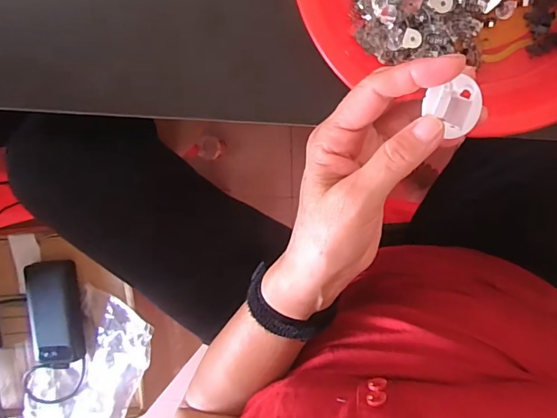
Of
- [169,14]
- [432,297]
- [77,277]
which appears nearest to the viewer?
[169,14]

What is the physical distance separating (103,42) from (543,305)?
1.429ft

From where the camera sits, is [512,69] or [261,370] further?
[261,370]

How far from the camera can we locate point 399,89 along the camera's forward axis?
0.201m

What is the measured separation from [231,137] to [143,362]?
0.551 meters

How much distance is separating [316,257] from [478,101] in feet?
0.393

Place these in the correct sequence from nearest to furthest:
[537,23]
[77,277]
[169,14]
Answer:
[537,23], [169,14], [77,277]

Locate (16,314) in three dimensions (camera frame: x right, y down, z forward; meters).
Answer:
(-0.412, 0.165, 0.725)

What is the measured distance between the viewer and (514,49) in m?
0.254

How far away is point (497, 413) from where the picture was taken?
245mm

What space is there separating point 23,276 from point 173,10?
536 mm

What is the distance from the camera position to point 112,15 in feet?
1.025

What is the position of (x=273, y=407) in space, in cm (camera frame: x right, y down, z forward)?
(-0.2, 13.8, 30.6)

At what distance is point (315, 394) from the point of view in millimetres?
299

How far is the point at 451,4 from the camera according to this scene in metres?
0.237

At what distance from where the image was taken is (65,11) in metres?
0.320

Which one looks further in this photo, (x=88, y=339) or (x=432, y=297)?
(x=88, y=339)

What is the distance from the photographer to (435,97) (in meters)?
0.203

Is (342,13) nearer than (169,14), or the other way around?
(342,13)

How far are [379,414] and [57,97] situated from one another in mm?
322

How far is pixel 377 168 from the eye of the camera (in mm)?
206

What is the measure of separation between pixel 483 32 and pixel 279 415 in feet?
0.949

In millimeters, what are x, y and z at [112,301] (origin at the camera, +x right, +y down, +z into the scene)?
(-242, 134, 659)
